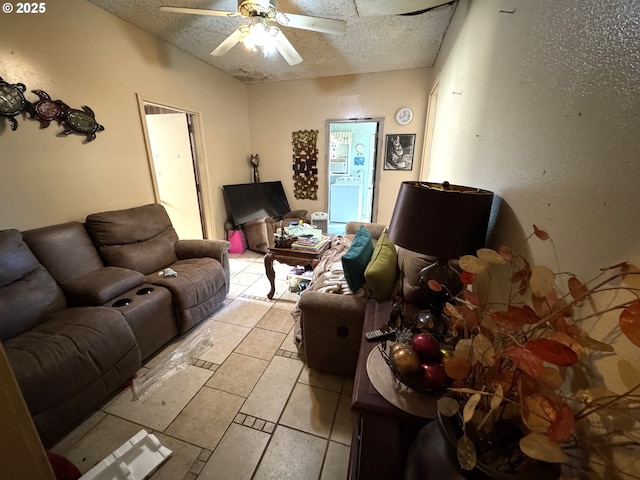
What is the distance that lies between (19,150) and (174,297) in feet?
4.63

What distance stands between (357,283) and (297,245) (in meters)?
1.03

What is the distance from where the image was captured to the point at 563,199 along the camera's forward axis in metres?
0.60

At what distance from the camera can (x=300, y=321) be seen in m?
1.79

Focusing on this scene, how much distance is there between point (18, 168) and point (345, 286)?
7.72ft

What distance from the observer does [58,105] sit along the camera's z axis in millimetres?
1857

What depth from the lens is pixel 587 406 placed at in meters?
0.38

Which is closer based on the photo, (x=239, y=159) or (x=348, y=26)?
(x=348, y=26)

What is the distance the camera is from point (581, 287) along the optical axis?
423 millimetres

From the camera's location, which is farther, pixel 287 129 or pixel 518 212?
pixel 287 129

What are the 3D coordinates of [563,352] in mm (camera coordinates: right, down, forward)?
(338, 156, 347)

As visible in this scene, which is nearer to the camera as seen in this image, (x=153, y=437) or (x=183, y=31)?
(x=153, y=437)

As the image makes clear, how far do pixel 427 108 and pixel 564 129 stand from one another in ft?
10.9

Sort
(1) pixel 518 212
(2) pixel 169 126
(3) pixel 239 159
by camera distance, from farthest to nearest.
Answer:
1. (3) pixel 239 159
2. (2) pixel 169 126
3. (1) pixel 518 212

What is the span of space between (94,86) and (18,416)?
8.61 ft

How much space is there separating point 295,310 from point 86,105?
2.38 meters

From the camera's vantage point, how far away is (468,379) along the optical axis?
559 mm

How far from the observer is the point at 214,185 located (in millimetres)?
3604

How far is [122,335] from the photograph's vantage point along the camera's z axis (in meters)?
1.51

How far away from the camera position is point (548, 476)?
448mm

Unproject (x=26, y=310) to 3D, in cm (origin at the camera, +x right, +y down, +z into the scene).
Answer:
(-168, 40, 143)

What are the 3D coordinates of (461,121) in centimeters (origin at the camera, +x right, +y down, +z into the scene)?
(91, -76, 160)

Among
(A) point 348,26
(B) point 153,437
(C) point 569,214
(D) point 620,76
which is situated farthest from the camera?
(A) point 348,26
